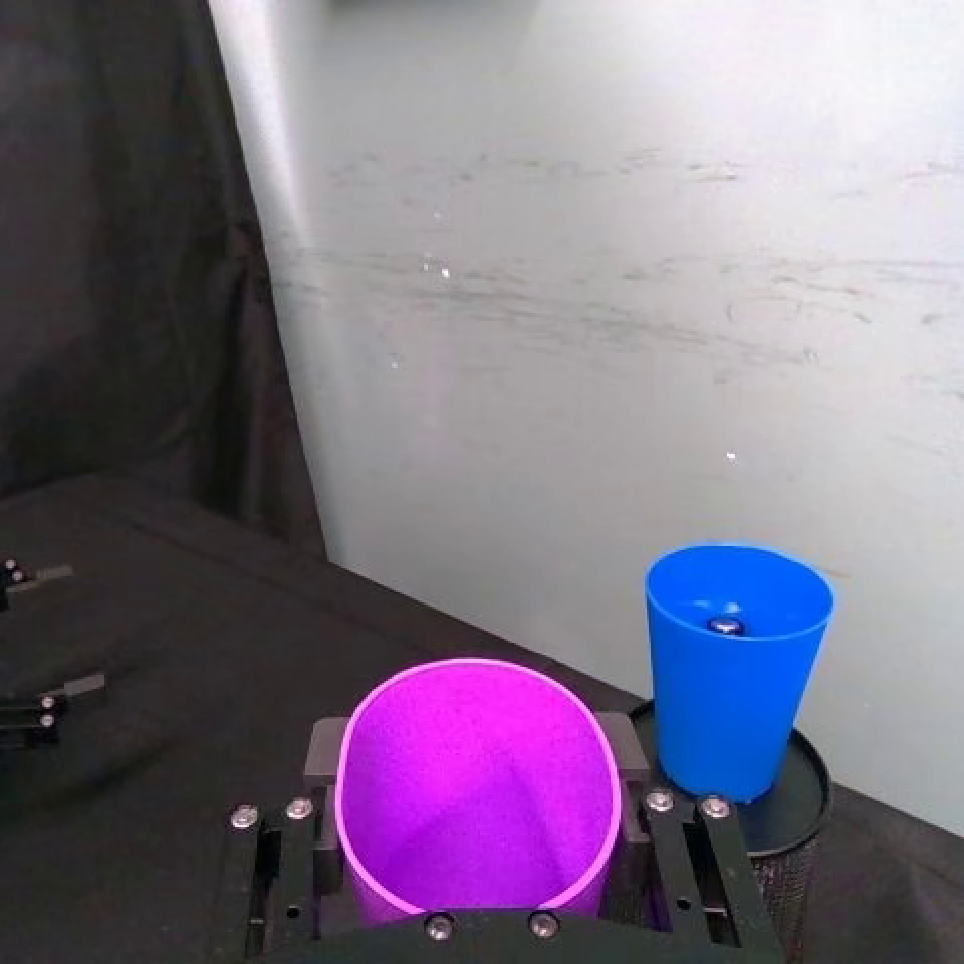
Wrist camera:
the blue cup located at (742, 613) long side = 9.4 cm
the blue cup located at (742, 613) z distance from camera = 30.6 cm
